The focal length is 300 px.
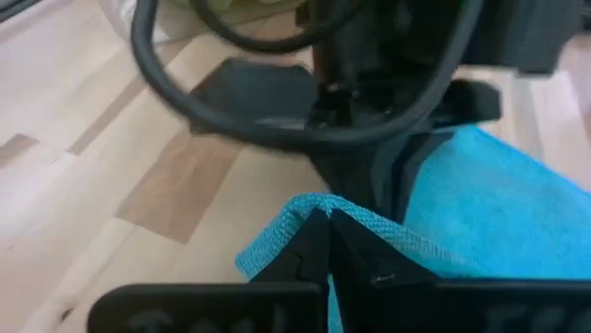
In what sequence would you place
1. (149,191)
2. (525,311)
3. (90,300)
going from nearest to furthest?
(525,311) < (90,300) < (149,191)

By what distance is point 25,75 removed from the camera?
8.49 inches

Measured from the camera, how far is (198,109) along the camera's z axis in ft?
0.28

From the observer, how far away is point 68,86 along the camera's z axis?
0.21m

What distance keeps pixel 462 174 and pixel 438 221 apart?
0.153 feet

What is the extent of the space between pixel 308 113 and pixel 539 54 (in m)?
0.09

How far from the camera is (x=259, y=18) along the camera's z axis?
0.29 m

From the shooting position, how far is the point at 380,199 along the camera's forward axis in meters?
0.15

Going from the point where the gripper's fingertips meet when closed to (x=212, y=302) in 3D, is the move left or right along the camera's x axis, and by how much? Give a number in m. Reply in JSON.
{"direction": "left", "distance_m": 0.020}

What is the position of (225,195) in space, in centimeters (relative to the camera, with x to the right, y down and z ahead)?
(-4.3, 1.7, 18.3)

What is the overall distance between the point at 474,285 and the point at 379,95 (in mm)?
109

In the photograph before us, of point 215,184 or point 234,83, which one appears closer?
point 234,83

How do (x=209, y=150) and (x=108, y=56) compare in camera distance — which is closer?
(x=209, y=150)

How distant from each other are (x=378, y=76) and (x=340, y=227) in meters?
0.08

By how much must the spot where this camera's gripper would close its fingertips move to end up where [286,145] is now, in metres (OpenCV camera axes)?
(-0.013, -0.025, -0.019)

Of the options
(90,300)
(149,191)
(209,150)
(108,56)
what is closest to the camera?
(90,300)

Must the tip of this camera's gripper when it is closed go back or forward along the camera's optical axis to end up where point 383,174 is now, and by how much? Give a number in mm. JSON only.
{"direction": "forward", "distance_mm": 35}

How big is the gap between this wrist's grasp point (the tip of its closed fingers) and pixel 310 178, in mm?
89

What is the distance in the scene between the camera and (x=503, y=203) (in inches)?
7.80

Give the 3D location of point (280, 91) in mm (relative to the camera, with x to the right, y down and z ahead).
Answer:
(-5, -25, 97)

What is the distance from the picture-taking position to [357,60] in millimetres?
132

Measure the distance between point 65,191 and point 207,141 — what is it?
0.283 ft

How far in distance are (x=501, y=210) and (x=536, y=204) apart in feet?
0.10

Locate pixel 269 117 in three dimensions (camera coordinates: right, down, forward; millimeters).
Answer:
(-8, -16, 93)

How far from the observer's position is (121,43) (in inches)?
9.76

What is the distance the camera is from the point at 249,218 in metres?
0.18

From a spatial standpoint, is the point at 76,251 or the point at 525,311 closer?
the point at 525,311
